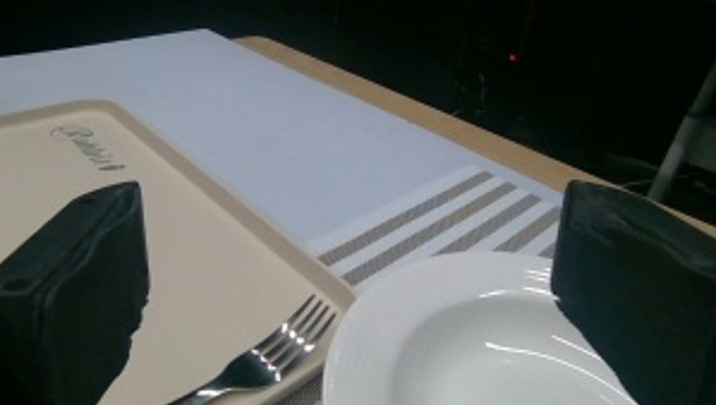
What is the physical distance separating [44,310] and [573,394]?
26.3 centimetres

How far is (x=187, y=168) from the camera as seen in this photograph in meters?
0.398

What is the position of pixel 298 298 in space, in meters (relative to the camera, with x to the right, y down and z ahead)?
(-0.036, 0.056, 0.307)

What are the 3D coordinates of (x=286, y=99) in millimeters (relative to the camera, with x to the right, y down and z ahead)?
(-79, -113, 563)

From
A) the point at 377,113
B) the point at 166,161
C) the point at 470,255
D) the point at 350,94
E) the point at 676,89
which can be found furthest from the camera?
the point at 676,89

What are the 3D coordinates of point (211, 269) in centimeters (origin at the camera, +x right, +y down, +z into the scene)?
(-9.0, 4.1, 31.6)

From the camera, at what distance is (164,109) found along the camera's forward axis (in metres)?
0.506

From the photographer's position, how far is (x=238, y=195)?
365 mm

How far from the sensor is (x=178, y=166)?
40.5cm

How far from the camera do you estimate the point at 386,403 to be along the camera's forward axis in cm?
22.4

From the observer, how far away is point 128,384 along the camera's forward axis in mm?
240

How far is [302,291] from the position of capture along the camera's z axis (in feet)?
1.024

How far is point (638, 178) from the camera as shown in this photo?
5.844ft

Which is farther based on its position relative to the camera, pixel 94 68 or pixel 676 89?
pixel 676 89

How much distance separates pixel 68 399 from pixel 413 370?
0.203 m

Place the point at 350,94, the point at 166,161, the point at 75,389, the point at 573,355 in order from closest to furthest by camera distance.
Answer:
the point at 75,389
the point at 573,355
the point at 166,161
the point at 350,94

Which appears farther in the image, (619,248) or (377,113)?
(377,113)

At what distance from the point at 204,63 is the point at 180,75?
54 mm

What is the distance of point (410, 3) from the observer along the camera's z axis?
5.759ft

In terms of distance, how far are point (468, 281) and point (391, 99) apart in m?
0.376

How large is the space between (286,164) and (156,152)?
0.361ft

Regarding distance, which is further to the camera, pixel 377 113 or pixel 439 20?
pixel 439 20

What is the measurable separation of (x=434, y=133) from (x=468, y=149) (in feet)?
0.202
